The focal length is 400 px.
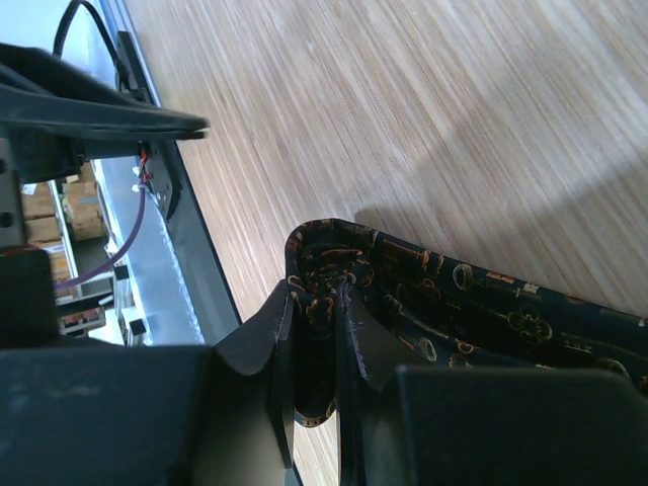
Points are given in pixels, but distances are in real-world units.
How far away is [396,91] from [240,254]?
0.601ft

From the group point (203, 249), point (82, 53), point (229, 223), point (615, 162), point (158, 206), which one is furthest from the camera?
point (82, 53)

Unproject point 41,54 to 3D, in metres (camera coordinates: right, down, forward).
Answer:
(-0.100, -0.066, 0.138)

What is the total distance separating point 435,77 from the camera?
0.396 ft

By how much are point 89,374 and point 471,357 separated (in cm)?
10.9

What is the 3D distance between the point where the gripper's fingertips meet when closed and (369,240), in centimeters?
2.8

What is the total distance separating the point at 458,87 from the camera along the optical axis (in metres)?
0.115

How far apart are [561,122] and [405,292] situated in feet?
0.244

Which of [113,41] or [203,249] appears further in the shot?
[113,41]

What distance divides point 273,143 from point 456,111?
117 millimetres

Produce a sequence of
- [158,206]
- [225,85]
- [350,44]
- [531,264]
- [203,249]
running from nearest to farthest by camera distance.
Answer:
[531,264] → [350,44] → [225,85] → [203,249] → [158,206]

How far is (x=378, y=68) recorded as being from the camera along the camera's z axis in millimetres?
140

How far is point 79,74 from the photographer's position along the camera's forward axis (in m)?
0.132

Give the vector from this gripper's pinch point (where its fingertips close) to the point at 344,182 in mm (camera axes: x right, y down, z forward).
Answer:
(11, -43, 19)

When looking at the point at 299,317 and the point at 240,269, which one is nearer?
the point at 299,317

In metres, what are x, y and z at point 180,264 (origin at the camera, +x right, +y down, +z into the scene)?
(-0.156, 0.024, 0.425)

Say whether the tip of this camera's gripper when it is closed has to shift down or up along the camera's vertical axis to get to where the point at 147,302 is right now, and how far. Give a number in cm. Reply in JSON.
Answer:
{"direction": "down", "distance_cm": 8.4}

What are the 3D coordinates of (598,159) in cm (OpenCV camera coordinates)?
(6.3, -1.9, 9.0)

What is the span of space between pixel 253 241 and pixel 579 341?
200mm

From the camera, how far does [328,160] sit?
17.5 centimetres

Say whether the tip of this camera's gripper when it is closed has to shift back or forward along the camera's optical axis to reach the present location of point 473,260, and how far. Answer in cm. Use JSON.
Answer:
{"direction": "back", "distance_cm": 2.6}

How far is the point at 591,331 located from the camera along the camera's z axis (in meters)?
0.092

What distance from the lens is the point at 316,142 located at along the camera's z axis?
17.9 centimetres

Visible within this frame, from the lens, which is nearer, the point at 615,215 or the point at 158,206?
the point at 615,215

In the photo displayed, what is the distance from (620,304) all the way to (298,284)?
8.8 centimetres

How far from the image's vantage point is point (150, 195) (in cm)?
48.1

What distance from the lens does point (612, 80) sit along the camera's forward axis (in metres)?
0.085
